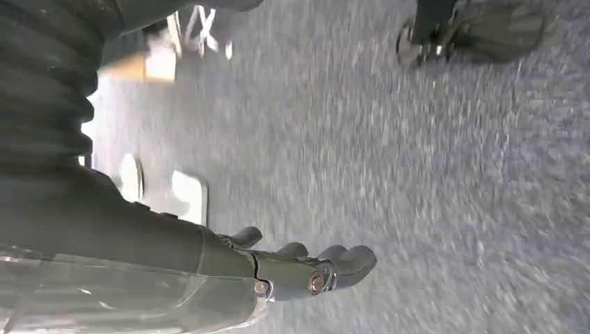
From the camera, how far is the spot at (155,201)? about 137.3 centimeters
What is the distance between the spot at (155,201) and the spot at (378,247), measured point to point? about 111.4 centimeters
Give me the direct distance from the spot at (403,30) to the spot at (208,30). about 70.7 centimeters
